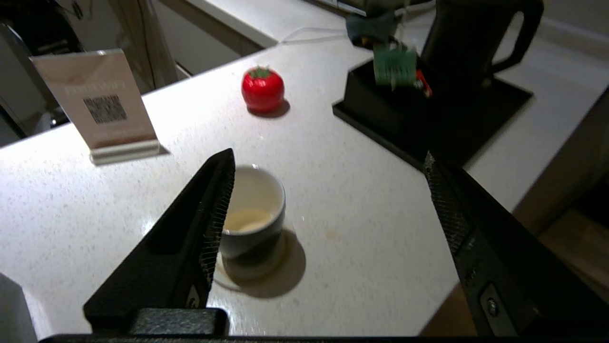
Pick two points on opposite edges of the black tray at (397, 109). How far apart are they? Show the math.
Actual span ≈ 27.6 cm
Opposite edges: (344, 98), (495, 132)
Span in pixels = √((495 − 344)² + (132 − 98)²) = 155 px
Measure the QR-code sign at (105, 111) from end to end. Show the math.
Actual span ≈ 4.0 cm
Opposite edges: (103, 95), (107, 122)
Span in pixels = √((107 − 103)² + (122 − 95)²) = 27 px
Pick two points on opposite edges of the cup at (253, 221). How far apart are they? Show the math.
Actual span ≈ 10.5 cm
Opposite edges: (245, 260), (264, 170)
Span in pixels = √((264 − 245)² + (260 − 170)²) = 92 px
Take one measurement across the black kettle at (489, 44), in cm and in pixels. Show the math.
Actual span ≈ 18.0 cm
Opposite edges: (425, 44), (529, 44)
Span in pixels = 529 − 425 = 104 px
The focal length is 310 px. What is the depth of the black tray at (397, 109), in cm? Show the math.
Depth = focal length × actual span / span in pixels = 310 × 27.6 / 155 = 55.2 cm
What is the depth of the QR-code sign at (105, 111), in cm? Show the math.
Depth = focal length × actual span / span in pixels = 310 × 4.0 / 27 = 45.9 cm
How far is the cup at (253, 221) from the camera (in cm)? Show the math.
Depth = focal length × actual span / span in pixels = 310 × 10.5 / 92 = 35.4 cm
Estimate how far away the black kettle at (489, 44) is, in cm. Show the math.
Depth = focal length × actual span / span in pixels = 310 × 18.0 / 104 = 53.7 cm
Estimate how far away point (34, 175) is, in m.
0.451
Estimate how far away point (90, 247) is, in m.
0.385
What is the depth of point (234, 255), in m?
0.349
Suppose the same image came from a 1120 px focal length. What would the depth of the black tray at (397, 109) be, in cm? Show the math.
Depth = focal length × actual span / span in pixels = 1120 × 27.6 / 155 = 199.4 cm
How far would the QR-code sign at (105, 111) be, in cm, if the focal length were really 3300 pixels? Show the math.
Depth = focal length × actual span / span in pixels = 3300 × 4.0 / 27 = 488.9 cm
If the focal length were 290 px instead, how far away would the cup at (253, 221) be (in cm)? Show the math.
Depth = focal length × actual span / span in pixels = 290 × 10.5 / 92 = 33.1 cm
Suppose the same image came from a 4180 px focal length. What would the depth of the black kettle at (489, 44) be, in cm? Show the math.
Depth = focal length × actual span / span in pixels = 4180 × 18.0 / 104 = 723.5 cm
